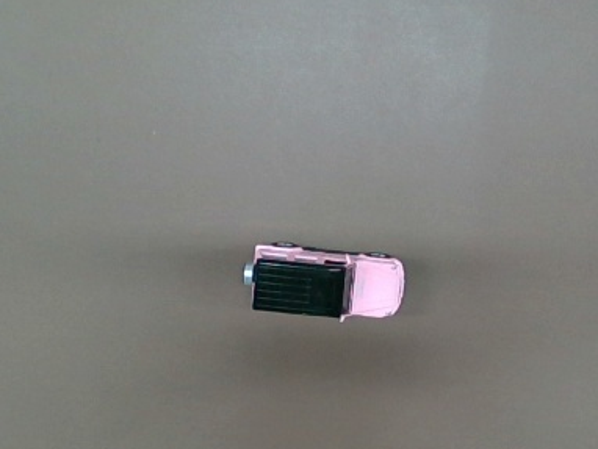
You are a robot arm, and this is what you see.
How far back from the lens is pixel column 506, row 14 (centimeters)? Maybe 48.5 centimeters.
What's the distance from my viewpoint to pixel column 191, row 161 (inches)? 20.6 inches or so.
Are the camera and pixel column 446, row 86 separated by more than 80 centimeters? Nope
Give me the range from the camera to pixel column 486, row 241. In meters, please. Somewhere near 0.513 meters.
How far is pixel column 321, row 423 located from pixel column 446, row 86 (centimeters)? Roughly 31.7 centimeters in a straight line.
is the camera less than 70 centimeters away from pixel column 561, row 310 Yep
